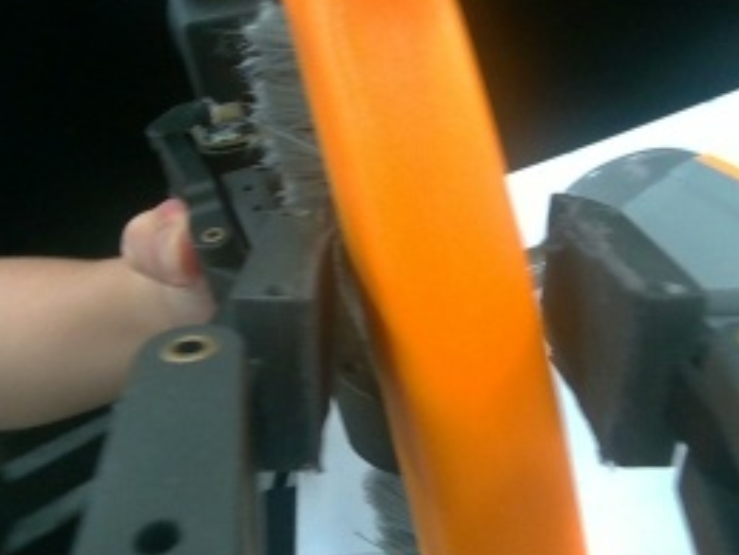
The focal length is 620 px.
How far is the orange handle @ (436, 266) located from point (228, 18), in mm?
125

Depth reading at the orange handle @ (436, 266), in mm?
83

How far is point (461, 143) from me, looking through this camera, in mm?
82

Is point (311, 533) at a shallower depth than point (228, 18)? Write 1 for yes and 0 for no.
0

Of point (444, 485) and point (189, 32), which lies nearer to the camera?
point (444, 485)

How far do you reckon point (69, 177) is from point (52, 66), in mm?
241

